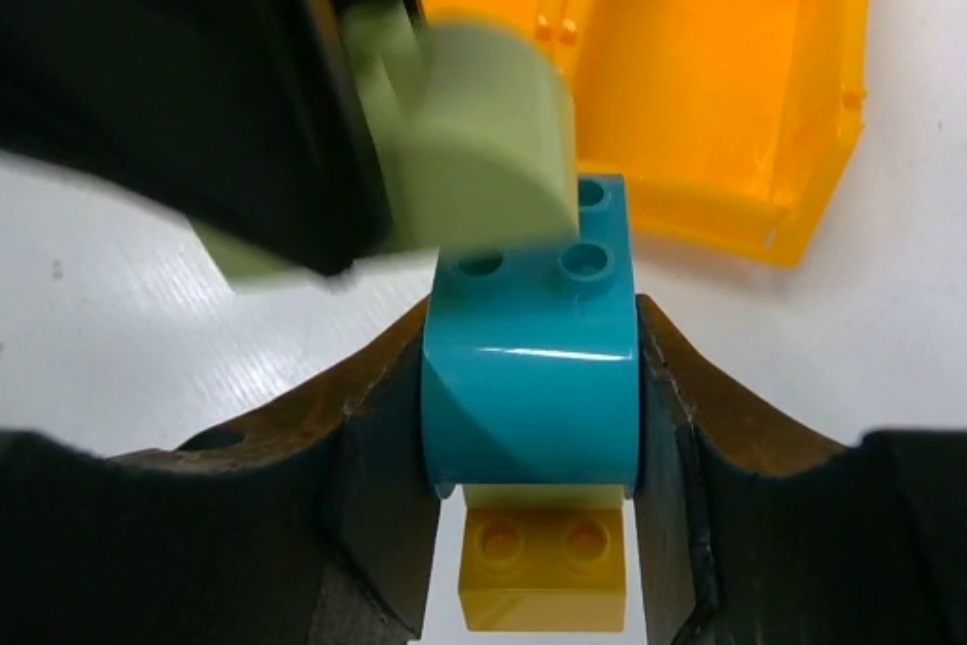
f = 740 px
straight-line distance the teal-blue brick at (x=527, y=334) to the yellow brick at (x=544, y=569) ... 0.042 m
the yellow brick at (x=544, y=569) span across ... 0.027 m
farther from lens, the green brick at (x=482, y=137) or the yellow brick at (x=544, y=569) ... The yellow brick
depth at the teal-blue brick at (x=527, y=334) ... 0.108 m
